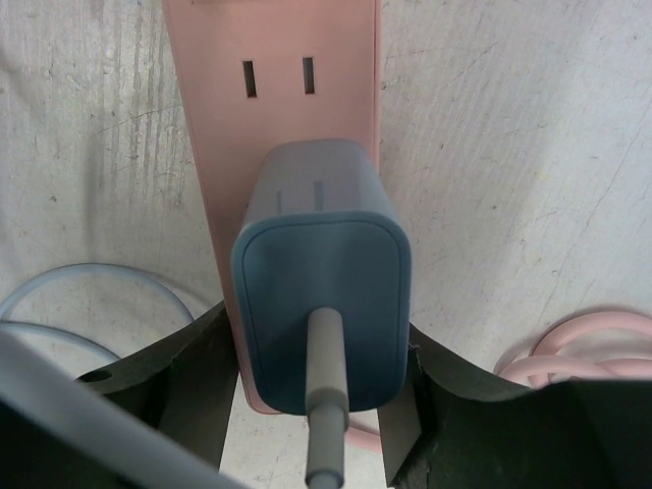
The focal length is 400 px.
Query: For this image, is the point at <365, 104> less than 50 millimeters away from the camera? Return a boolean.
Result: false
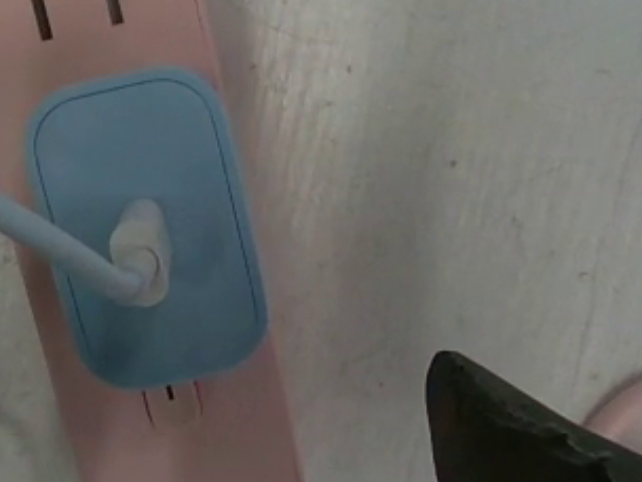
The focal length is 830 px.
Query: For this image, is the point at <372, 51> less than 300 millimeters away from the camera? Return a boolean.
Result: true
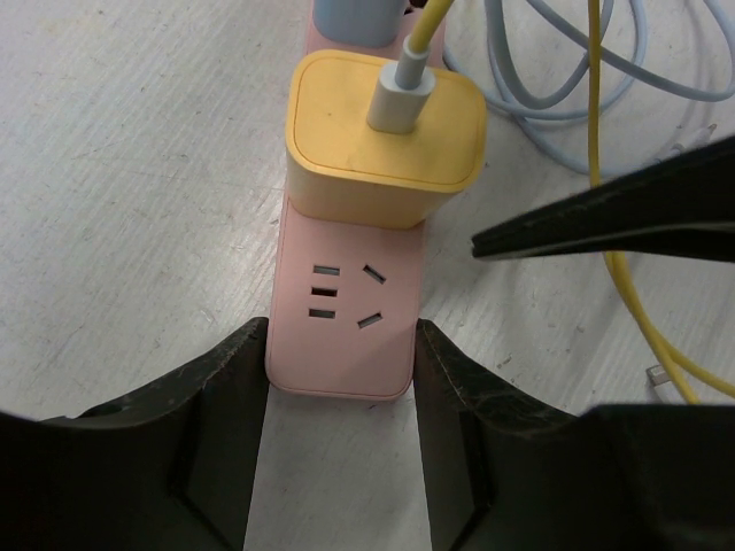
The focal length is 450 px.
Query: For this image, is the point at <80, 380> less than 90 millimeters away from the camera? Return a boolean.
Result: false
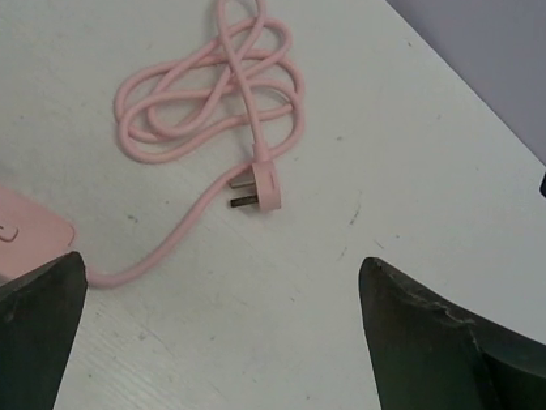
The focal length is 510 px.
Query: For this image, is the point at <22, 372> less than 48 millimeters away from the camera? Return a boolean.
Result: false
